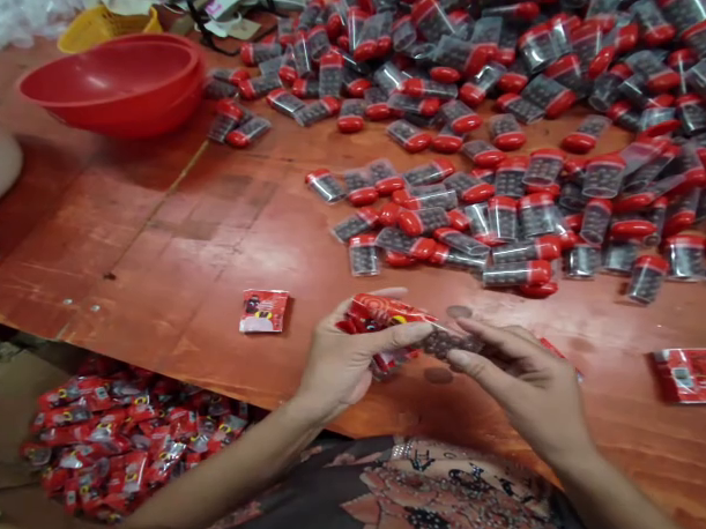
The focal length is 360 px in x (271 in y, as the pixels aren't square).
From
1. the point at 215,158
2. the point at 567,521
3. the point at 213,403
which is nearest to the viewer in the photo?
the point at 567,521

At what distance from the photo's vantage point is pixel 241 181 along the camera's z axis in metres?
0.581

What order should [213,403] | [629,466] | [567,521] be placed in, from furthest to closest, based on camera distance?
1. [213,403]
2. [629,466]
3. [567,521]

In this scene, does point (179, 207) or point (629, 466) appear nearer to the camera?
point (629, 466)

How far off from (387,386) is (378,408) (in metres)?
0.033

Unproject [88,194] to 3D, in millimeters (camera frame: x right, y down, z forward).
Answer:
(-419, -140, 620)

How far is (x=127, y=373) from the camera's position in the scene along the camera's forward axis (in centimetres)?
61.4

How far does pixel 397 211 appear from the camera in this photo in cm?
46.0

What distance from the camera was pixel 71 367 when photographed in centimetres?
66.6

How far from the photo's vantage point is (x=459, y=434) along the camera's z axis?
33.6 cm

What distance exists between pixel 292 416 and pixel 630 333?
0.375m

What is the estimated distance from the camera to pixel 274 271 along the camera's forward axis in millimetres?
487

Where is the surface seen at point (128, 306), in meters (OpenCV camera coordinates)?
(-0.310, 0.078, 0.496)

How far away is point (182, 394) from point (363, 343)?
57.0cm

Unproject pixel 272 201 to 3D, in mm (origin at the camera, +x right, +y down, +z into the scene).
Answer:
(-115, -114, 558)

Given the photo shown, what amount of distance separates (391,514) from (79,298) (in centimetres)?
55.0

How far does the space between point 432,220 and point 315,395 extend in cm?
31.2

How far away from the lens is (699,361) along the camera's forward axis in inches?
13.49

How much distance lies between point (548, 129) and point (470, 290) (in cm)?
33.0

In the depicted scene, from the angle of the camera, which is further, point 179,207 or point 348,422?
point 179,207

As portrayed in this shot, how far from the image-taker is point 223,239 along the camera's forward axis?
1.759 feet

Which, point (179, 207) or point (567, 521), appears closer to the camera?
point (567, 521)

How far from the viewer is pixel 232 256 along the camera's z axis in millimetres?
514
